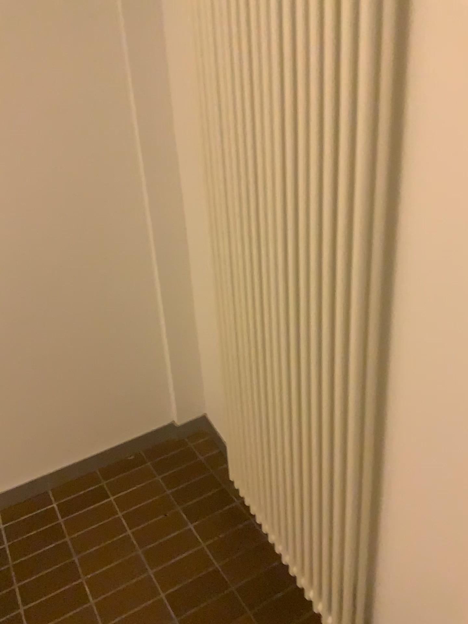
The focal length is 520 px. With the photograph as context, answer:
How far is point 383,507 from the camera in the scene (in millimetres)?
1174

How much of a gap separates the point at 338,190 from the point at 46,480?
1.85 m

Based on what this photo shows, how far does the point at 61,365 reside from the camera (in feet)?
6.76

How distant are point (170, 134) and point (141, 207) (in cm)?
30

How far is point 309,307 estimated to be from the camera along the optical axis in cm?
112

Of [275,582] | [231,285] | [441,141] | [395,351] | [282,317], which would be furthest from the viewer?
[275,582]

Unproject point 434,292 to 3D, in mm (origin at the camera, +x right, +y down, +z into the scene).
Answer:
(341, -21, 882)

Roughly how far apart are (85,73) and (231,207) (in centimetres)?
81

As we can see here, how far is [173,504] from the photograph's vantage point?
206 centimetres

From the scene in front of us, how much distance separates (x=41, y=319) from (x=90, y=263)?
28 cm

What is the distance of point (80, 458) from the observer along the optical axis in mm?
2252

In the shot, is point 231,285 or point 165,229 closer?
point 231,285

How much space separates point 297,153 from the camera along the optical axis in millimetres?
1022

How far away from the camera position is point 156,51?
1.79 meters

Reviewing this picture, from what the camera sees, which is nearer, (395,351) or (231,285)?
(395,351)

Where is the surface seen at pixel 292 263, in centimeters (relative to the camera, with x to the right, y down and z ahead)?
(13, -9, 114)

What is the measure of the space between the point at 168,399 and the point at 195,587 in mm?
847

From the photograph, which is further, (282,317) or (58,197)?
(58,197)

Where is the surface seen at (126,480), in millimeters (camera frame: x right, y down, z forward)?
(-448, 739, 2195)

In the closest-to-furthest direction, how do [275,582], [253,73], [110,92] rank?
[253,73] < [275,582] < [110,92]

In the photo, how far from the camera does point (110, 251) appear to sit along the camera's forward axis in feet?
6.63

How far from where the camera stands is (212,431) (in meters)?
2.44

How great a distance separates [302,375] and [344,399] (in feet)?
0.54
